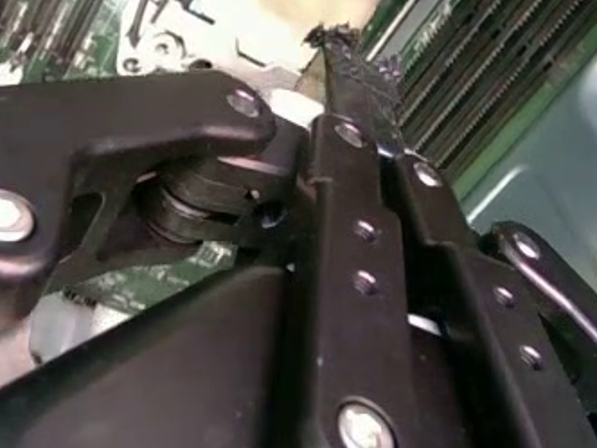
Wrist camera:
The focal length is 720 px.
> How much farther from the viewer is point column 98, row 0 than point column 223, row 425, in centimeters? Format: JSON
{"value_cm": 12.3}
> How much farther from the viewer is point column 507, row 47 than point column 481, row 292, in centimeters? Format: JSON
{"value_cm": 11.5}
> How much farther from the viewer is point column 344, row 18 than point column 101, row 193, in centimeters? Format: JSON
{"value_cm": 10.0}
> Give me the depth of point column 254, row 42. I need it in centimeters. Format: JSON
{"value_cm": 19.7}
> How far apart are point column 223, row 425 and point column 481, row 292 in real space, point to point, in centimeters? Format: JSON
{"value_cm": 4.1}
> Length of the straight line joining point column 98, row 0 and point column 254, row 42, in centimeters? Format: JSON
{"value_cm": 4.5}
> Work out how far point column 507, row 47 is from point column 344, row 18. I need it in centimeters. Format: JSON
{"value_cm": 5.2}
